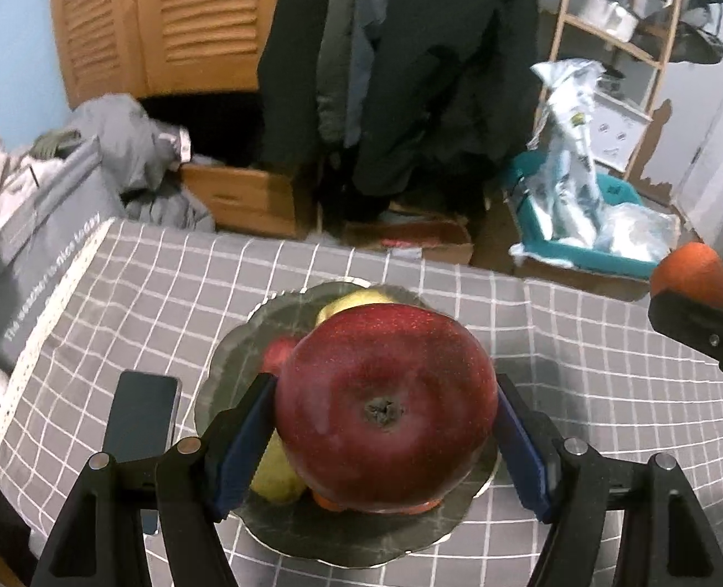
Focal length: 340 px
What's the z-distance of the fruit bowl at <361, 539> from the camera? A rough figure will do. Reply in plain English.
22 centimeters, roughly.

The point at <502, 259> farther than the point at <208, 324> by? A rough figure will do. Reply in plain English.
Just about 25 centimeters.

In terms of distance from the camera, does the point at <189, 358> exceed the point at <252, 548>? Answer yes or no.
Yes

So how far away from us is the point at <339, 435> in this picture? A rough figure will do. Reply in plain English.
Roughly 8 centimeters from the viewpoint.

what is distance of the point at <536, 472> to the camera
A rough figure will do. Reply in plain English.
7 centimeters.

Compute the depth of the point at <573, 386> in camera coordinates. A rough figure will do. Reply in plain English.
Maybe 30 centimeters.

